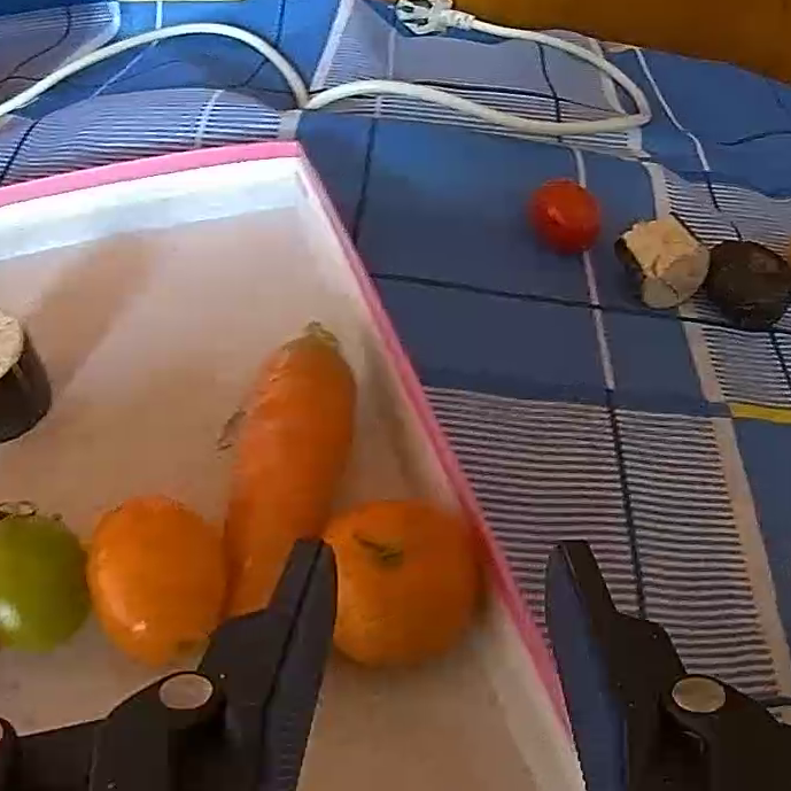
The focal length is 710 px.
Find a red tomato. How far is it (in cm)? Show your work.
Location: (565, 216)
Edge pixels: (538, 189), (594, 245)
Span in pixels = sqrt((594 - 538)^2 + (245 - 189)^2) = 79 px
Real span ≈ 3.2 cm
Depth = focal length * real span / span in pixels = 710 * 3.2 / 79 = 28.8 cm
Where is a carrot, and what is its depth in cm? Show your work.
Location: (292, 457)
Edge pixels: (234, 458), (339, 487)
Span in pixels = sqrt((339 - 234)^2 + (487 - 458)^2) = 109 px
Real span ≈ 2.7 cm
Depth = focal length * real span / span in pixels = 710 * 2.7 / 109 = 17.6 cm
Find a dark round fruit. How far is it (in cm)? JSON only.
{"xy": [751, 285], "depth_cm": 25.7}
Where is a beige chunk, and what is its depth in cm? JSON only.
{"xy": [662, 262], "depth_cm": 25.3}
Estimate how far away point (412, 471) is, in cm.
18.5
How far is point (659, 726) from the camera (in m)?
0.07
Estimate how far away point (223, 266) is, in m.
0.25
